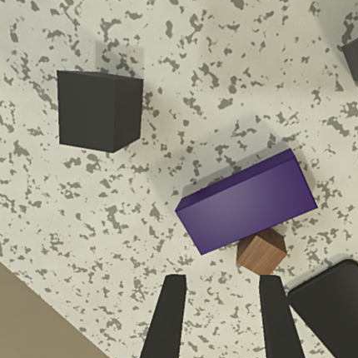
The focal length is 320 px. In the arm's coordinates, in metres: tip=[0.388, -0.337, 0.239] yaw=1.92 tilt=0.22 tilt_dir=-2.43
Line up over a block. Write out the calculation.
Block: at (246, 202)
Spot straight below the gripper: (239, 157)
Error right in the picture ≈ 0.008 m
Error up in the picture ≈ -0.028 m
Picture right, in the arm's axes = (cos(yaw), sin(yaw)) = (cos(1.92), sin(1.92)) = (-0.342, 0.940)
Picture up, in the arm's axes = (-sin(yaw), cos(yaw)) = (-0.940, -0.342)
Move = error right · picture right + error up · picture up = 0.008 · (-0.342, 0.940) + (-0.028) · (-0.940, -0.342) = (0.024, 0.017) m
Target = tip + move = (0.388, -0.337) + (0.024, 0.017) = (0.412, -0.320) m
Length of the move = √(0.024² + 0.017²) = 0.029 m
Lined up before the move (within 0.02 m)? 0.029 ≥ 0.02, so no
